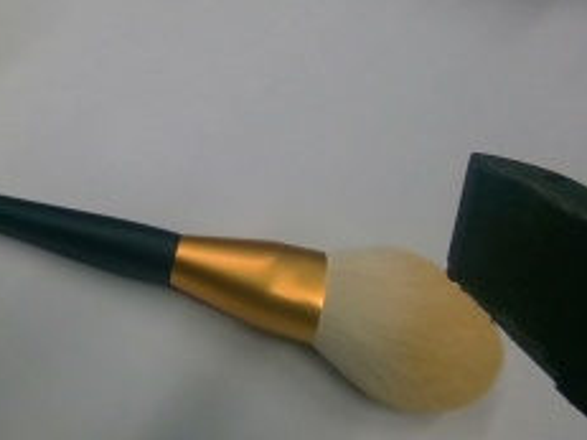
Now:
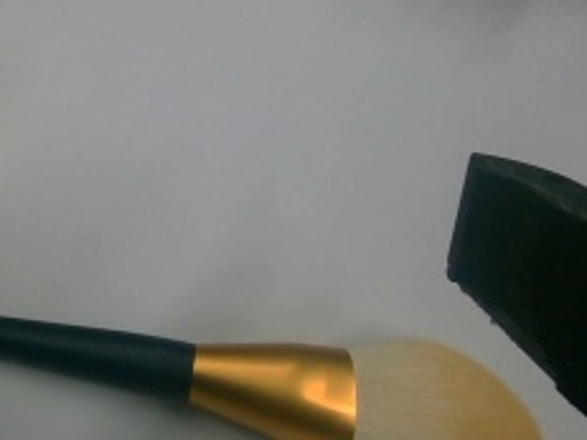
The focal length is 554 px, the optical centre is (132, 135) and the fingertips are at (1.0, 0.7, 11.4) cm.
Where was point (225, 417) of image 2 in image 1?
[201, 299]
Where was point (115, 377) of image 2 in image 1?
[104, 255]
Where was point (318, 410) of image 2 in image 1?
[289, 300]
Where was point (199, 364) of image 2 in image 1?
[182, 251]
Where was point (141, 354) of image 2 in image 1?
[129, 238]
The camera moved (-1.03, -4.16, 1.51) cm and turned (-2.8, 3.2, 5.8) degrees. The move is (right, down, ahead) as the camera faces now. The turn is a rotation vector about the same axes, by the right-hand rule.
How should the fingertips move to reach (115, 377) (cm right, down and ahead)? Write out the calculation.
Same point in image 1: (104, 255)
Lens distortion: small
Corrected for the turn = (104, 255) rotated by (2.8, -3.2, -5.8) degrees = (84, 231)
Parallax in y = 231 - 377 = -146 px
Pixels from centre = 231 - 135 = 96 px
Depth = (focal length * move down - pixels from centre * move ahead) / parallax = (554 * (-4.16) - 96 * 1.51) / (-146) = (-2304.64 - 144.96) / (-146) = -2449.6 / (-146) = 16.8 cm
Right of the camera = (x - centre x) * depth / focal length = (115 - 132) * 16.8 / 554 = -0.5 cm
Down from the camera = (y - centre y) * depth / focal length = (377 - 135) * 16.8 / 554 = 7.3 cm
From the fingertips = (right, down, depth) - fingertips = (-0.5, 7.3, 16.8) - (1.0, 0.7, 11.4) = (-1.5, 6.6, 5.4) cm
Between the fingers? no
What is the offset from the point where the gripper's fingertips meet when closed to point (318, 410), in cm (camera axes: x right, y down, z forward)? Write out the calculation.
Same point in image 1: (289, 300)
Lens distortion: small
Corrected for the turn = (289, 300) rotated by (2.8, -3.2, -5.8) degrees = (268, 254)
Parallax in y = 254 - 410 = -156 px
Pixels from centre = 254 - 135 = 119 px
Depth = (focal length * move down - pixels from centre * move ahead) / parallax = (554 * (-4.16) - 119 * 1.51) / (-156) = (-2304.64 - 179.69) / (-156) = -2484.33 / (-156) = 15.9 cm
Right of the camera = (x - centre x) * depth / focal length = (318 - 132) * 15.9 / 554 = 5.3 cm
Down from the camera = (y - centre y) * depth / focal length = (410 - 135) * 15.9 / 554 = 7.9 cm
From the fingertips = (right, down, depth) - fingertips = (5.3, 7.9, 15.9) - (1.0, 0.7, 11.4) = (4.3, 7.2, 4.5) cm
Between the fingers? no
